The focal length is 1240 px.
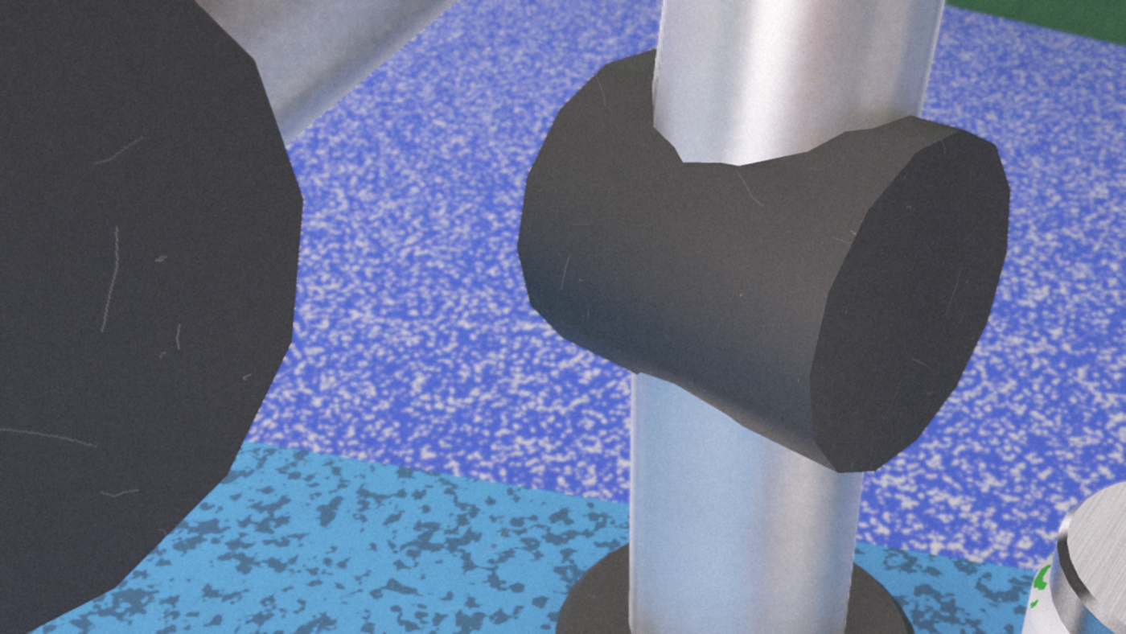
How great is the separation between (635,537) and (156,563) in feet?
0.74

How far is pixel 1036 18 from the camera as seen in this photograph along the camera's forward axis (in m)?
3.69

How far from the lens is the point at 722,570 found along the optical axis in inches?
14.46

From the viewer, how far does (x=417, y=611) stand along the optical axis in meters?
0.48

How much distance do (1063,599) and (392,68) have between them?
3310mm

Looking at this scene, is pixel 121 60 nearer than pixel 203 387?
Yes

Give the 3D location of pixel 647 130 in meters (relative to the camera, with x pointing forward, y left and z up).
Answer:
(0.332, -0.023, 0.050)

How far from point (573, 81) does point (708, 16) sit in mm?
3074

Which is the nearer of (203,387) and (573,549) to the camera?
(203,387)

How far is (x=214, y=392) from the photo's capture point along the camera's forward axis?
0.17 m

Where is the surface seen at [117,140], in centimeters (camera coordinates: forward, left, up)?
(14.8, 5.3, 2.1)

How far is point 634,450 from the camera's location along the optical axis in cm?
38.3

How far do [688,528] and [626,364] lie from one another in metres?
0.05

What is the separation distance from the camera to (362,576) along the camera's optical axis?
19.86 inches

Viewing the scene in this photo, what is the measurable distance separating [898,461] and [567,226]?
154.3 centimetres

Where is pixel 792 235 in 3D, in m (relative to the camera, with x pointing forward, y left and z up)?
(0.297, -0.055, 0.019)

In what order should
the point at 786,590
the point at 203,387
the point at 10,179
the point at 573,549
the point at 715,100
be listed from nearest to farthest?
the point at 10,179 < the point at 203,387 < the point at 715,100 < the point at 786,590 < the point at 573,549

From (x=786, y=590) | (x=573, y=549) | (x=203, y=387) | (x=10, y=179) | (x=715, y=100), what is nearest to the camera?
(x=10, y=179)

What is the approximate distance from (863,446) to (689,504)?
59 millimetres

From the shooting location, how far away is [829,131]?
12.05 inches

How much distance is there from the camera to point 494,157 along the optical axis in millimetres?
2860

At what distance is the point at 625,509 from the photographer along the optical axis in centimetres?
53.9
